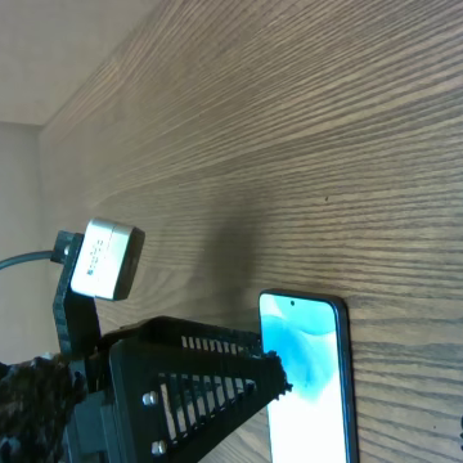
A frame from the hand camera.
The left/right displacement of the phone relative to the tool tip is 0.020 meters to the right.
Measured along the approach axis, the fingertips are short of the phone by 0.112 meters.
